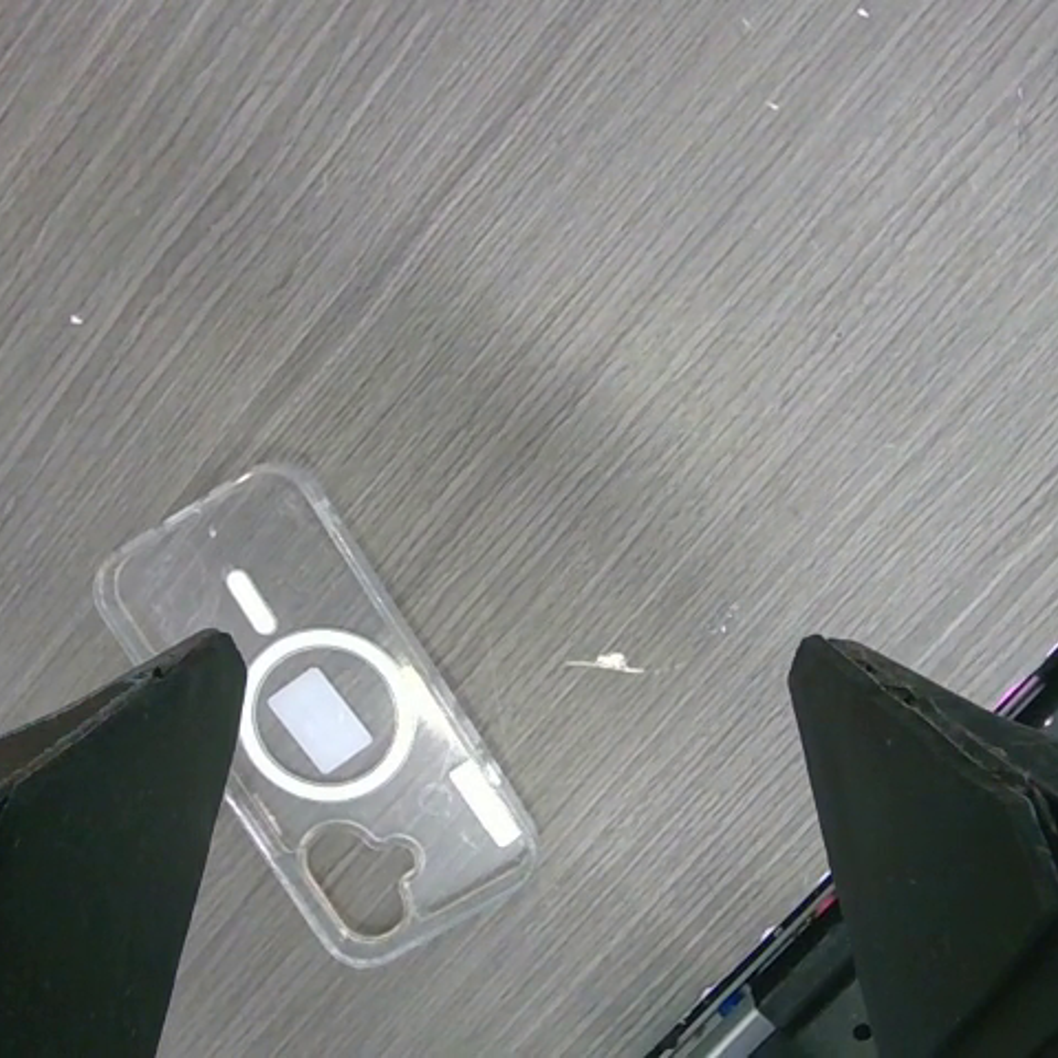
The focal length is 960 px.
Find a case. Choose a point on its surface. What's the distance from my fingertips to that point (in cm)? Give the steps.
Where the fingertips would meet: pixel (530, 649), depth ≈ 14.9 cm
Case: pixel (360, 754), depth ≈ 29.7 cm
Forward = object depth - fingertip depth = 29.7 - 14.9 = 14.8 cm
Right of the fingertips ≈ -5.6 cm
Down from the fingertips ≈ 5.1 cm
Distance = √(forward² + right² + down²) = √(14.8² + (-5.6)² + 5.1²) = 16.6 cm
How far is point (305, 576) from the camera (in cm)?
28.9
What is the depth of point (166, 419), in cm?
28.3
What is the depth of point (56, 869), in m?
0.089
